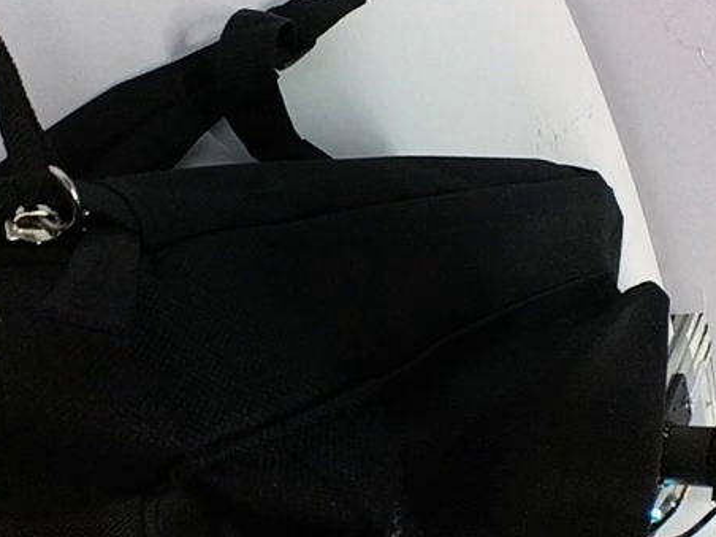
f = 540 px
1. i need the depth for the spot at (149, 471)
In centimeters, please.
About 10.2 cm from the camera.
2. Verify: the spot at (357, 32) has smaller depth from the camera than the spot at (181, 235).
No.
3. With the spot at (114, 197) as zero, what's the depth of the spot at (683, 165) (centimeters)?
Something like 38.0 cm.
4. Taking depth into account, what's the distance between the spot at (683, 165) and the spot at (181, 235) (centimeters)?
Approximately 55.2 cm.
5. Is the spot at (691, 99) nearer to the point the photo was taken from than the spot at (94, 167)?
No.
6. Estimate the distance that separates the spot at (149, 471) and the spot at (114, 197). In centimeters, please.
Just about 6.4 cm.
